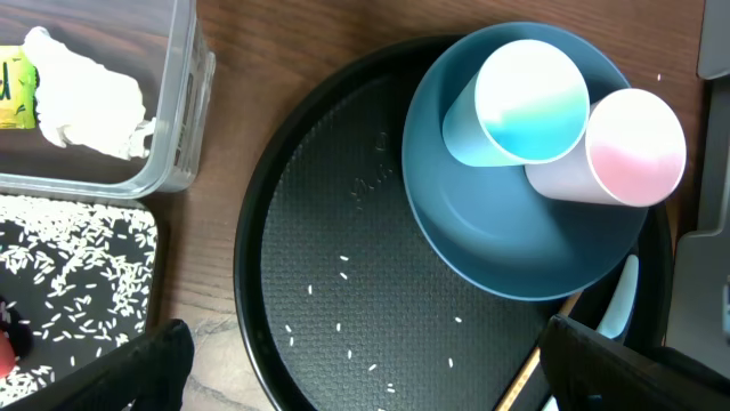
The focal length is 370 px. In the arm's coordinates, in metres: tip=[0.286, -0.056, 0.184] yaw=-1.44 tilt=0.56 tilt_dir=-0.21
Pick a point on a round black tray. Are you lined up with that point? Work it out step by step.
Round black tray: pixel (325, 210)
Where the gripper would land: (316, 266)
Error right in the image: about 0.007 m
Error up in the image: about 0.043 m
Image right, in the arm's axes = (cos(yaw), sin(yaw)) = (cos(-1.44), sin(-1.44)) = (0.130, -0.991)
Image up, in the arm's axes = (-sin(yaw), cos(yaw)) = (0.991, 0.130)
Move = error right * image right + error up * image up = 0.007 * (0.130, -0.991) + 0.043 * (0.991, 0.130) = (0.044, -0.001) m
New position = tip + move = (0.286, -0.056) + (0.044, -0.001) = (0.330, -0.057) m
Distance to move = sqrt(0.044^2 + (-0.001)^2) = 0.044 m
Lined up (within 0.02 m)? 0.044 >= 0.02, so no
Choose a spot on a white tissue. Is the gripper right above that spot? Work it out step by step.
White tissue: pixel (89, 109)
Where the gripper would land: (316, 266)
Error right in the image: about -0.147 m
Error up in the image: about 0.103 m
Image right, in the arm's axes = (cos(yaw), sin(yaw)) = (cos(-1.44), sin(-1.44)) = (0.130, -0.991)
Image up, in the arm's axes = (-sin(yaw), cos(yaw)) = (0.991, 0.130)
Move = error right * image right + error up * image up = -0.147 * (0.130, -0.991) + 0.103 * (0.991, 0.130) = (0.083, 0.159) m
New position = tip + move = (0.286, -0.056) + (0.083, 0.159) = (0.369, 0.103) m
Distance to move = sqrt(0.083^2 + 0.159^2) = 0.179 m
Lined up (within 0.02 m)? 0.179 >= 0.02, so no
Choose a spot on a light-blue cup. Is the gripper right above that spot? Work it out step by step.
Light-blue cup: pixel (516, 120)
Where the gripper would land: (316, 266)
Error right in the image: about 0.137 m
Error up in the image: about 0.106 m
Image right, in the arm's axes = (cos(yaw), sin(yaw)) = (cos(-1.44), sin(-1.44)) = (0.130, -0.991)
Image up, in the arm's axes = (-sin(yaw), cos(yaw)) = (0.991, 0.130)
Move = error right * image right + error up * image up = 0.137 * (0.130, -0.991) + 0.106 * (0.991, 0.130) = (0.123, -0.122) m
New position = tip + move = (0.286, -0.056) + (0.123, -0.122) = (0.409, -0.178) m
Distance to move = sqrt(0.123^2 + (-0.122)^2) = 0.173 m
Lined up (within 0.02 m)? 0.173 >= 0.02, so no
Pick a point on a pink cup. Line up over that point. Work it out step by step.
Pink cup: pixel (622, 169)
Where the gripper would land: (316, 266)
Error right in the image: about 0.187 m
Error up in the image: about 0.067 m
Image right, in the arm's axes = (cos(yaw), sin(yaw)) = (cos(-1.44), sin(-1.44)) = (0.130, -0.991)
Image up, in the arm's axes = (-sin(yaw), cos(yaw)) = (0.991, 0.130)
Move = error right * image right + error up * image up = 0.187 * (0.130, -0.991) + 0.067 * (0.991, 0.130) = (0.091, -0.177) m
New position = tip + move = (0.286, -0.056) + (0.091, -0.177) = (0.377, -0.233) m
Distance to move = sqrt(0.091^2 + (-0.177)^2) = 0.199 m
Lined up before moving (within 0.02 m)? 0.199 >= 0.02, so no
